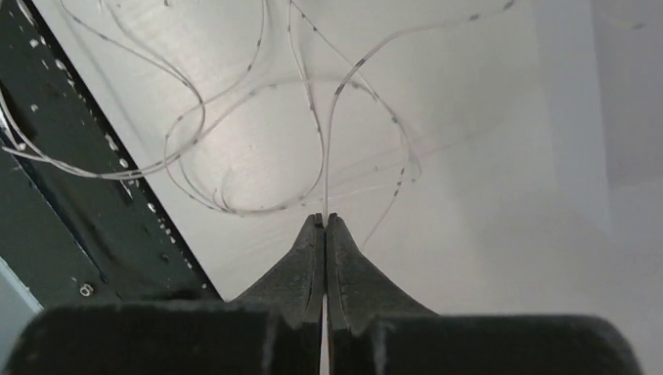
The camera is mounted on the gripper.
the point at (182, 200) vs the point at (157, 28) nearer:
point at (157, 28)
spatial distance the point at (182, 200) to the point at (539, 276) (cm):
24.8
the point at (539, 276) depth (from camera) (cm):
29.2
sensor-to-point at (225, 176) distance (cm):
27.0
